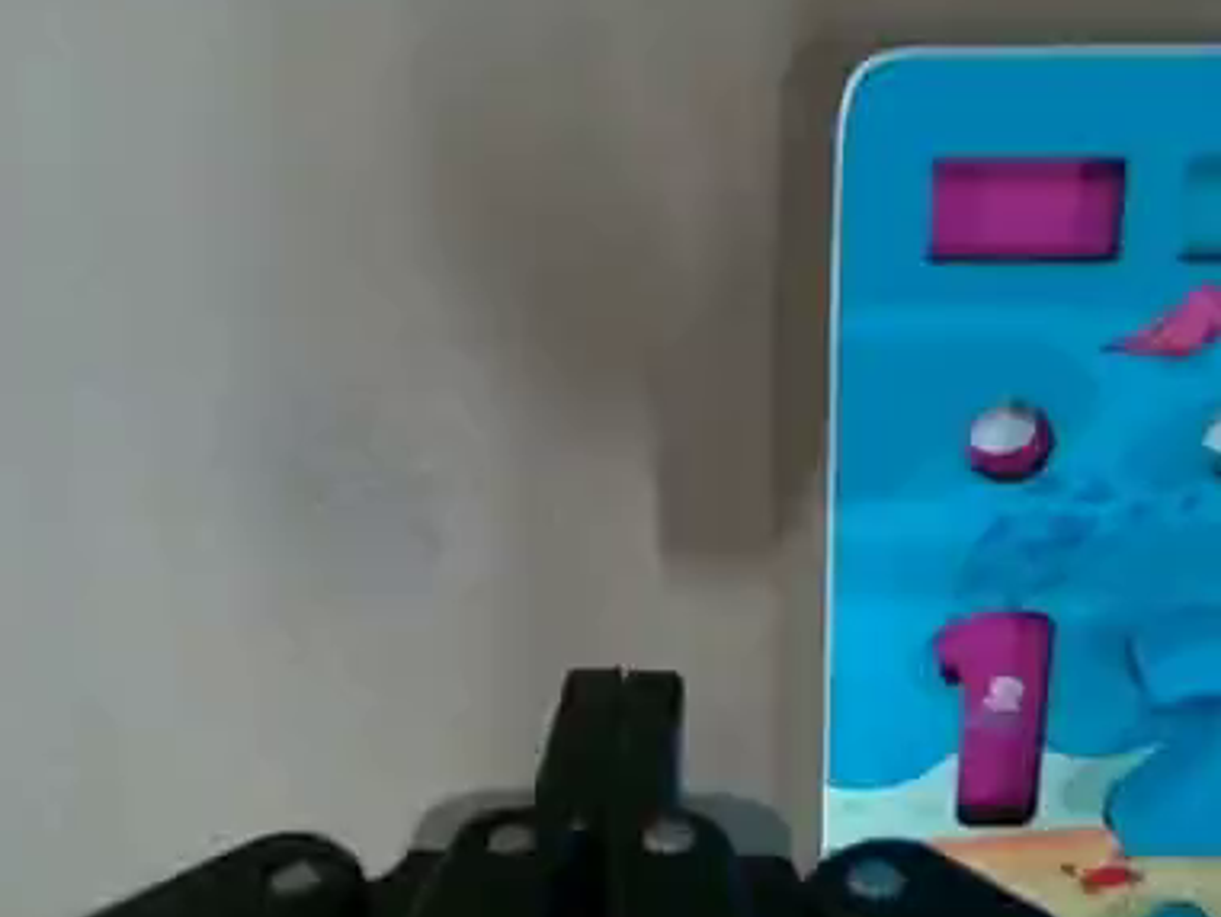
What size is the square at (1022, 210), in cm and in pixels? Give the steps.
True size ≈ 2.4 cm
Edge pixels: (934, 210), (1120, 210)
Size in the image = 1120 - 934 = 186 px
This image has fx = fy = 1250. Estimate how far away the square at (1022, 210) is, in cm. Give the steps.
Distance = focal length * true size / size in the image = 1250 * 2.4 / 186 = 16.1 cm
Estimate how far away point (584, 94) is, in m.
0.17
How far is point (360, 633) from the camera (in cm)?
19.3
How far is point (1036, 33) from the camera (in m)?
0.16
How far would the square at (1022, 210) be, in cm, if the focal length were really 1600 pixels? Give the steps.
Distance = focal length * true size / size in the image = 1600 * 2.4 / 186 = 20.6 cm
